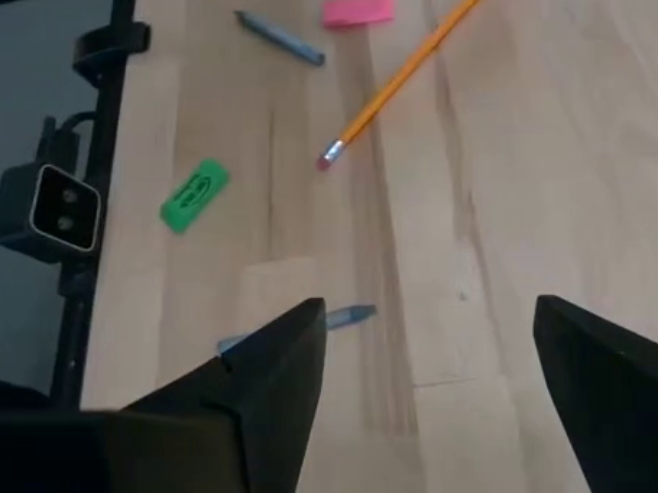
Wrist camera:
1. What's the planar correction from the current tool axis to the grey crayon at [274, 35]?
8.9 cm left and 7.2 cm up
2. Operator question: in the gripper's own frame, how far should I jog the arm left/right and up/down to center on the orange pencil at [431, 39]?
2.1 cm right and 6.8 cm up
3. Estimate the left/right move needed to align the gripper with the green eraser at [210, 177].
11.9 cm left
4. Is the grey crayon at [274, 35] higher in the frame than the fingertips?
yes
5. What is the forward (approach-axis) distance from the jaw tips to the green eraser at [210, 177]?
19.0 cm
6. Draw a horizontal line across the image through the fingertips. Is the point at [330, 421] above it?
no
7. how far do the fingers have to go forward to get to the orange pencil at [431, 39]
23.9 cm
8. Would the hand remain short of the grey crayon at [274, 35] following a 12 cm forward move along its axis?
yes
